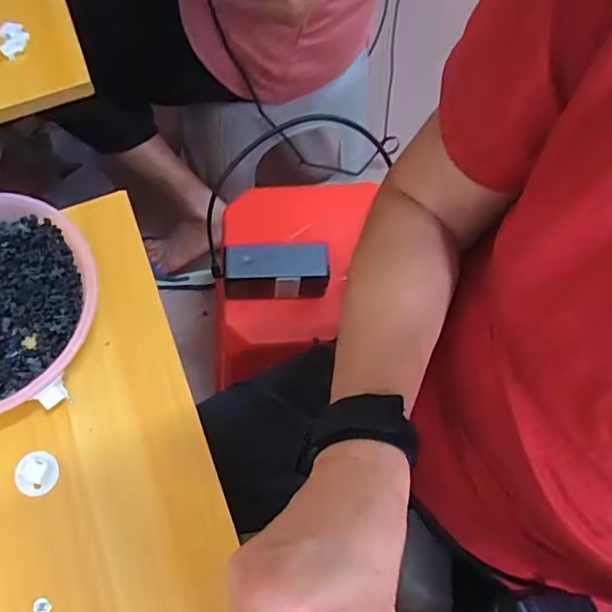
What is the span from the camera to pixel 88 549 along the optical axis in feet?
1.065

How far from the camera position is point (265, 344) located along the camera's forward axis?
0.661 metres

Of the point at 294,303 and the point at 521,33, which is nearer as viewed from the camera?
the point at 521,33

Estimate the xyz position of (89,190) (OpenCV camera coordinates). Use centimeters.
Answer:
(-47.2, -24.5, 110.0)

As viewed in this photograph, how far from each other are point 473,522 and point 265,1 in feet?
1.882

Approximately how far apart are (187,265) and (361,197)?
0.361m

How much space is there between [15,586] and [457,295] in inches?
13.93

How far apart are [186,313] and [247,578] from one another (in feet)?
2.554

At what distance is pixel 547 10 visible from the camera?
0.252 metres

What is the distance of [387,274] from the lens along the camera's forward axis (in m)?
0.337

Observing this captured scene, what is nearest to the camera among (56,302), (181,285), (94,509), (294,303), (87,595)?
(87,595)

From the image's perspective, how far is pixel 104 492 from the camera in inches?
13.59

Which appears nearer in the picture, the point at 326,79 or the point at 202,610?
the point at 202,610

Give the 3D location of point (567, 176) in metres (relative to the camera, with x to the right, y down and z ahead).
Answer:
(0.108, -0.051, 0.258)

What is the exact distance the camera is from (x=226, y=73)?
2.448ft

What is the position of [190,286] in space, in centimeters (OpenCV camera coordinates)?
(-22.6, -3.4, 97.7)

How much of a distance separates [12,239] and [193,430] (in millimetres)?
222

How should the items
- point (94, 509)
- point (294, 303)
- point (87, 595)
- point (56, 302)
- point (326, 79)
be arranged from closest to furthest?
1. point (87, 595)
2. point (94, 509)
3. point (56, 302)
4. point (294, 303)
5. point (326, 79)

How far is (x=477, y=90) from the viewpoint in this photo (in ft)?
0.945

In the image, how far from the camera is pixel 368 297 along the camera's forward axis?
1.087 feet

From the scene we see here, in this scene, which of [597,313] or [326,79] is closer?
[597,313]

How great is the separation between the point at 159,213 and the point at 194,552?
69.4 centimetres

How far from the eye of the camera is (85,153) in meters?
1.060
